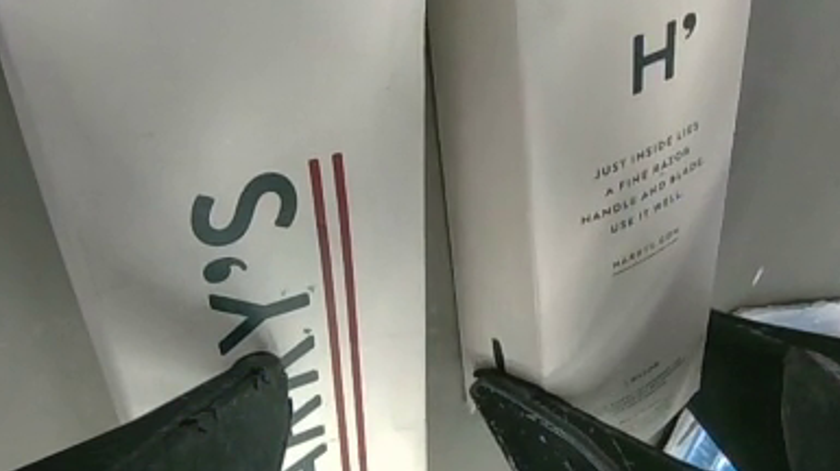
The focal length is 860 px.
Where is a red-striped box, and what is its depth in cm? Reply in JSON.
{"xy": [210, 175], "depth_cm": 12.4}
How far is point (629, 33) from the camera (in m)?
0.154
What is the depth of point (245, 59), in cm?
11.8
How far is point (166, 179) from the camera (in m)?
0.121
